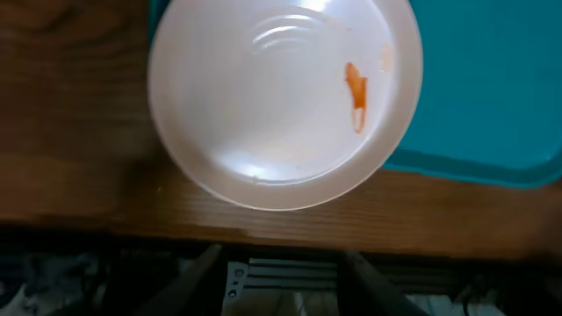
Q1. How distant is the plate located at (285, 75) from the gripper fingertips? A rough figure will do.
A1. The fingertips are 147 millimetres from the plate.

Q2. you're the gripper. is the tray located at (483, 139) less than 600 millimetres from your fingertips?
A2. Yep.

